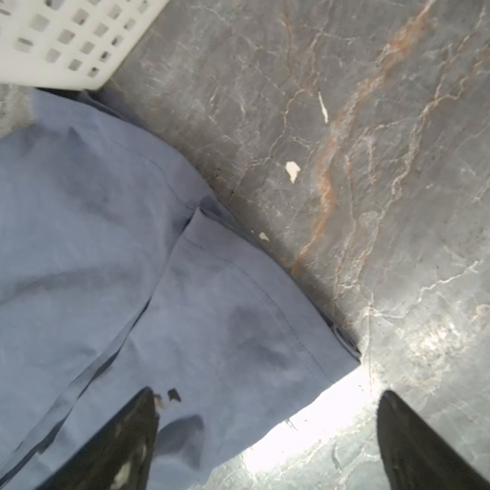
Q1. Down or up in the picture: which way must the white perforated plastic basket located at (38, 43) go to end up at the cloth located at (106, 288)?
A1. down

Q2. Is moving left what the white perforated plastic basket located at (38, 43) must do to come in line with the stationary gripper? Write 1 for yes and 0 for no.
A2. 0

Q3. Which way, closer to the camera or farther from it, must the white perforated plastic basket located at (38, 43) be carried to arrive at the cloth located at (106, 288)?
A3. farther

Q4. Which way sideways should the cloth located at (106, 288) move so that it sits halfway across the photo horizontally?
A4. right

